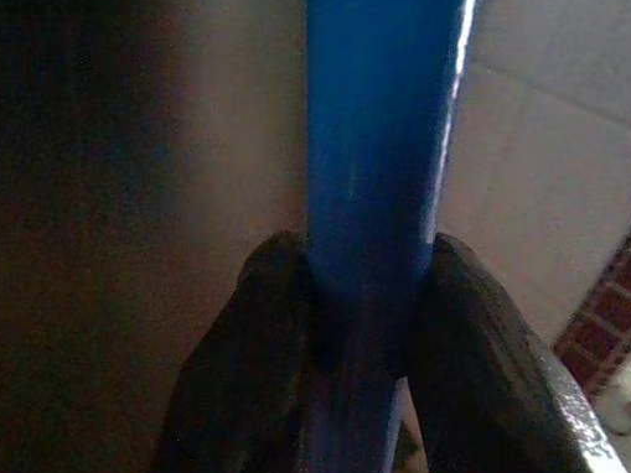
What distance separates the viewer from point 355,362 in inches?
3.36

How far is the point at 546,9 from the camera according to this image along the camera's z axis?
0.56 meters

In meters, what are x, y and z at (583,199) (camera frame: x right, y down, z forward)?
(0.312, -0.043, 0.580)

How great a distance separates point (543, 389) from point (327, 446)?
53 millimetres

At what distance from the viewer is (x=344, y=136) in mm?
65

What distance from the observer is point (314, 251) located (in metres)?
0.08

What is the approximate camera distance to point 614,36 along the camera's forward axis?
0.52 m

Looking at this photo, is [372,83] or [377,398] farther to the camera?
[377,398]

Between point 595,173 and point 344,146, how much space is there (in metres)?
0.59

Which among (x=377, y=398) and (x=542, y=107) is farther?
(x=542, y=107)

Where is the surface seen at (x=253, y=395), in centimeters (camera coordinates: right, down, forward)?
(-0.7, 1.9, 6.0)

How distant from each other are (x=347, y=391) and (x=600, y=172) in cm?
57.2

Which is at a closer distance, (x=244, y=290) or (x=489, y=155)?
(x=244, y=290)

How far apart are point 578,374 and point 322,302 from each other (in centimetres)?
65.9

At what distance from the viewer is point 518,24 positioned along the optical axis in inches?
23.31

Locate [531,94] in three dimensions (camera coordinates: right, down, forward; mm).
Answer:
(261, -172, 600)

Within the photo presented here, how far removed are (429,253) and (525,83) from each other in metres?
0.61

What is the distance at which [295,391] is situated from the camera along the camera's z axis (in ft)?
0.21

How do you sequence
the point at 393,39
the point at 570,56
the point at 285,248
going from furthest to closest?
the point at 570,56
the point at 285,248
the point at 393,39

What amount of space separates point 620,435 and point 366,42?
4.197ft

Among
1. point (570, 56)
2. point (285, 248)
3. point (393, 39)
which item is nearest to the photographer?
point (393, 39)

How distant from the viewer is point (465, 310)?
70mm

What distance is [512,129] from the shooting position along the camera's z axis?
24.74 inches
